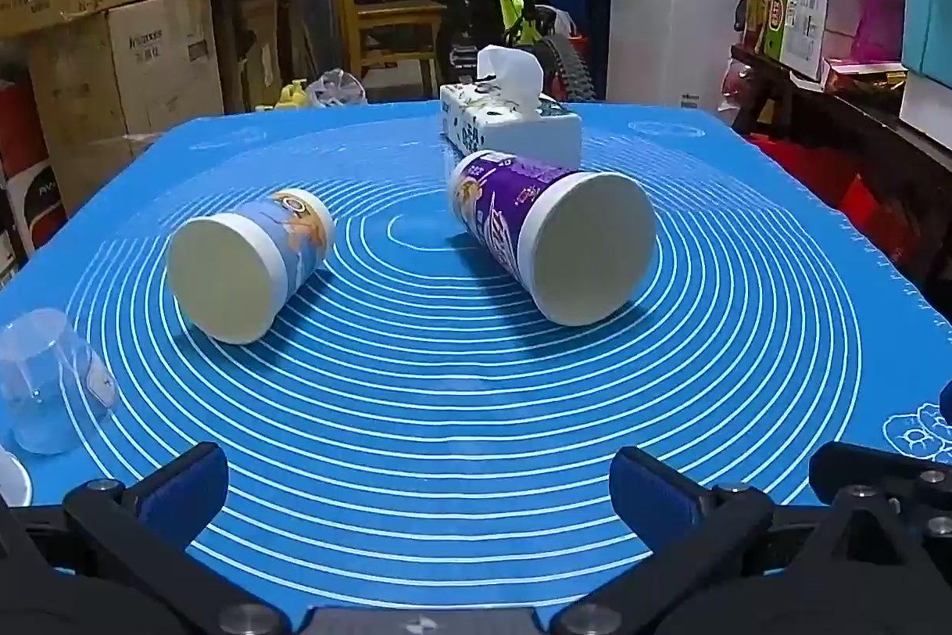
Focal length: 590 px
**In a pixel editor, which arrow, left or right, would you hold to drag a marker placed on the matt white paper cup @ x=232, y=267 over to the larger purple paper cup @ x=575, y=234?**
right

**Would tapping the matt white paper cup @ x=232, y=267 from the right move it closer to the middle of the image?**
no

